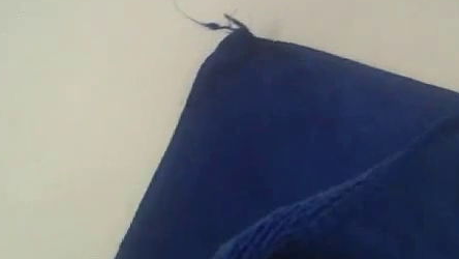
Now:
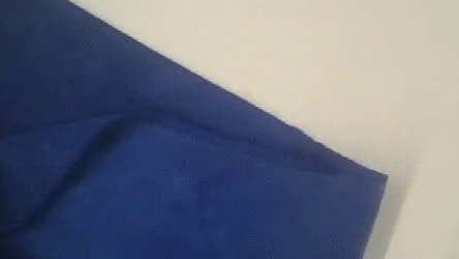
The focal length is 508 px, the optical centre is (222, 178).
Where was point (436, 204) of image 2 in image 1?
out of view
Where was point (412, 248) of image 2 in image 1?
out of view
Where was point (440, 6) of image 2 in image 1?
out of view
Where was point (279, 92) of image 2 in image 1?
out of view
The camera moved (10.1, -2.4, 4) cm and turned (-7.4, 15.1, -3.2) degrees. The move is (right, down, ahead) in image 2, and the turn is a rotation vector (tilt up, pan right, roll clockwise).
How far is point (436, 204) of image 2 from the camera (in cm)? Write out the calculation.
In image 1: out of view, so can't triangulate
Depth by eye ≈ 24.7 cm
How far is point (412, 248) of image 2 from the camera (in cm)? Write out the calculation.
In image 1: out of view, so can't triangulate
Depth by eye ≈ 24.5 cm
